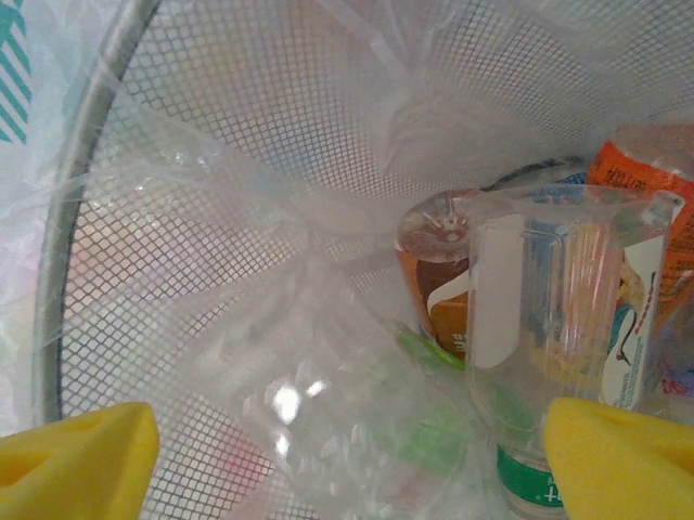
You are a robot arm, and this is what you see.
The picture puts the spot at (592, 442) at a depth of 7.6 cm.
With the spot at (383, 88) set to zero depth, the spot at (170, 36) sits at -4.7 cm.
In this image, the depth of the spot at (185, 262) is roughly 15.6 cm.
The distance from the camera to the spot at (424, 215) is 22.8 cm.
